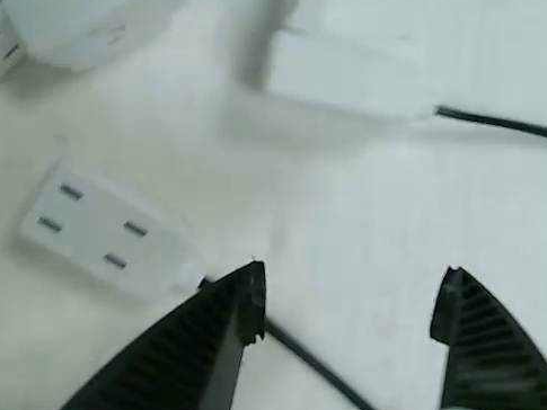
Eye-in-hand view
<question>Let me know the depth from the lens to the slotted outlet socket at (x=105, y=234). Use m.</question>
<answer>About 0.17 m.</answer>
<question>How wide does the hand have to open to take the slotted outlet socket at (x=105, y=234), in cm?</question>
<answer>About 3 cm.</answer>
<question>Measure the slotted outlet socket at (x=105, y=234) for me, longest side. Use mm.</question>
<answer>About 61 mm.</answer>
